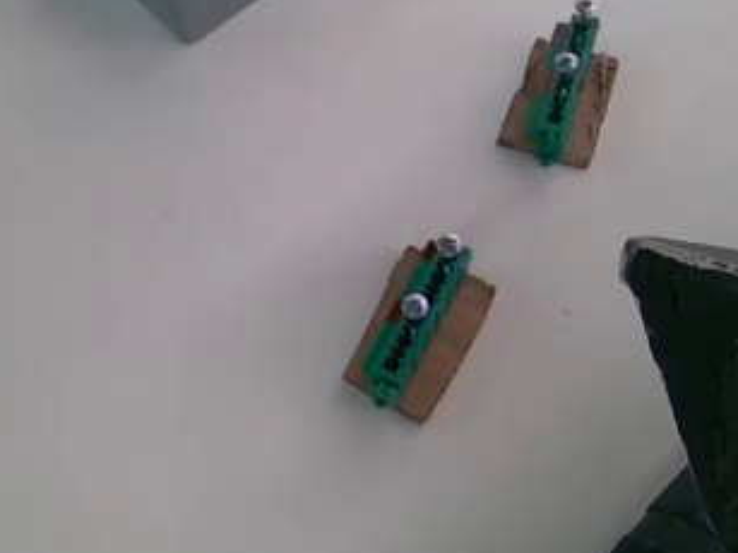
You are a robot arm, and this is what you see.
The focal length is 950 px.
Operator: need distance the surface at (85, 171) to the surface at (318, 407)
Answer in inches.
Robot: My estimate is 4.4 in.
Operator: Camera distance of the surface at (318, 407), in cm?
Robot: Roughly 26.4 cm.
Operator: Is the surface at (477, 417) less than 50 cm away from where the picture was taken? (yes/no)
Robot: yes
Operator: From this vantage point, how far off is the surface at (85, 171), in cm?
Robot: About 29.9 cm.
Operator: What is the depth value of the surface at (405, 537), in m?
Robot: Approximately 0.250 m.
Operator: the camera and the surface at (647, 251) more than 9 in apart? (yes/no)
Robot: no
